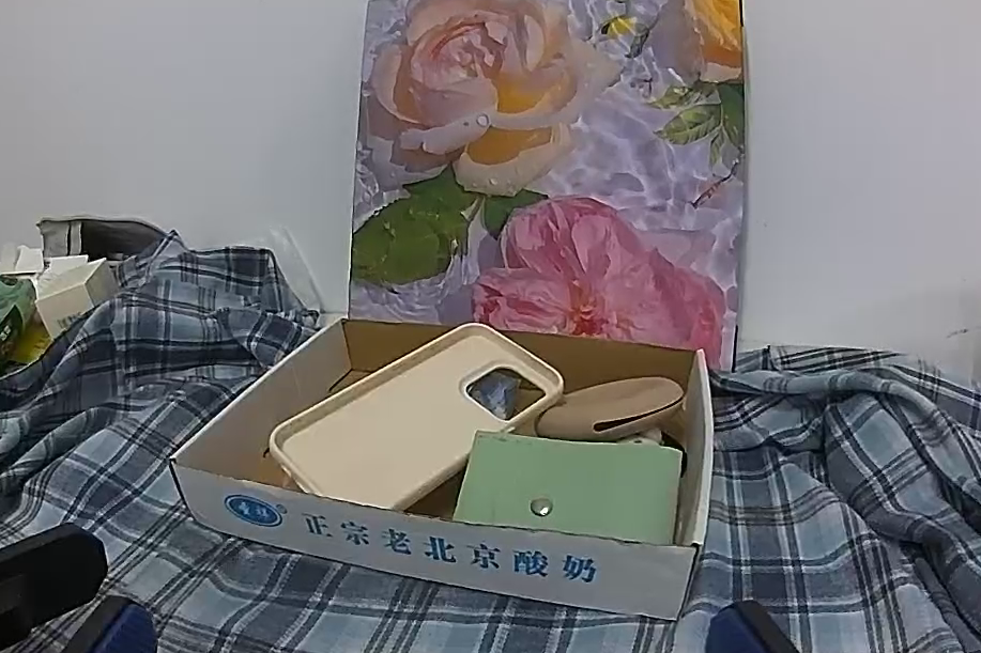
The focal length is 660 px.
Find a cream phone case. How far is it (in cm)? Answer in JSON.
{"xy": [407, 426], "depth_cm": 32.1}
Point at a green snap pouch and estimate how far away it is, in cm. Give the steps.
Pixel: (567, 491)
Edge pixels: (464, 472), (677, 495)
Span in pixels = sqrt((677 - 464)^2 + (495 - 472)^2) = 214 px
Real span ≈ 9.4 cm
Distance from the camera = focal length * real span / span in pixels = 660 * 9.4 / 214 = 29.0 cm
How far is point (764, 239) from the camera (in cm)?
45.9
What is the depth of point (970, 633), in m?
0.180
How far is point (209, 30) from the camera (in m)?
0.561
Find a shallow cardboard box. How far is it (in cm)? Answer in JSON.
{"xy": [428, 544], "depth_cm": 25.8}
